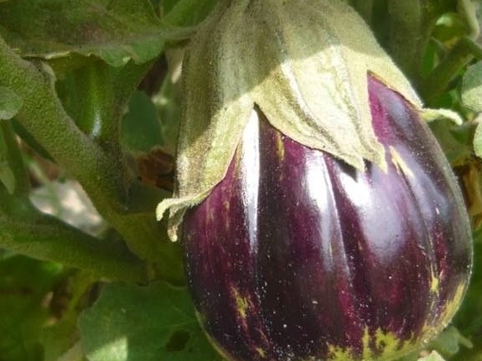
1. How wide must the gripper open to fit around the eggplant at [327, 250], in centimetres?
5.0
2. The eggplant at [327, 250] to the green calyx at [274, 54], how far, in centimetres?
3.6
